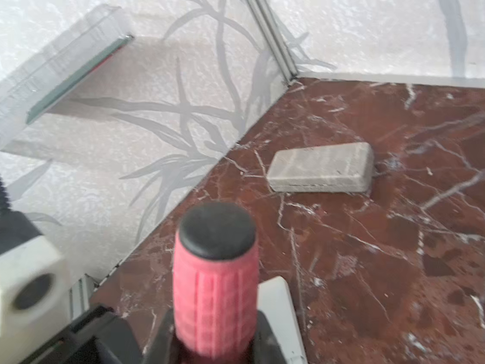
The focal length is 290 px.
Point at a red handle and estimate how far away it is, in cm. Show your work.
Location: (222, 315)
Edge pixels: (173, 304), (256, 304)
Size in the image = 256 − 173 = 83 px
True size ≈ 2.1 cm
Depth = focal length × true size / size in the image = 290 × 2.1 / 83 = 7.3 cm
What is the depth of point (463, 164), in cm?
36.8
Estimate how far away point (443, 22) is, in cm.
45.0
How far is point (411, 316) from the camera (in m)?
0.298
